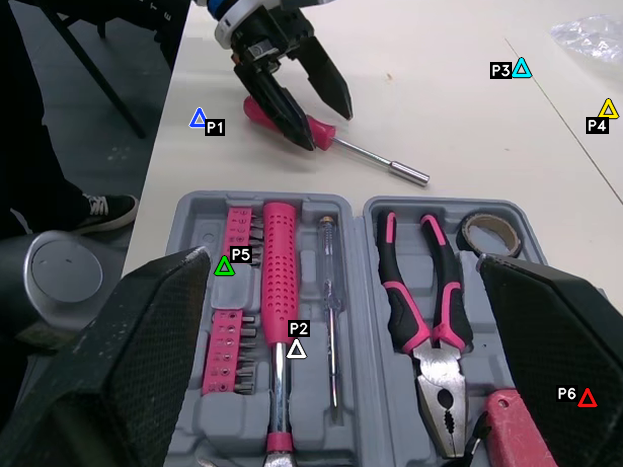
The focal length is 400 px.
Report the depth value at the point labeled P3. 445 millimetres
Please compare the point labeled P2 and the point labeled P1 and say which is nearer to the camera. the point labeled P2
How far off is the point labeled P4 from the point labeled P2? 419 millimetres
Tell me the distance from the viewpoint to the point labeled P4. 407 millimetres
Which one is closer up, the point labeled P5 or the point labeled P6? the point labeled P6
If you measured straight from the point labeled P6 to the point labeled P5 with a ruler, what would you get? 208 millimetres
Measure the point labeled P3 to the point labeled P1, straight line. 362 millimetres
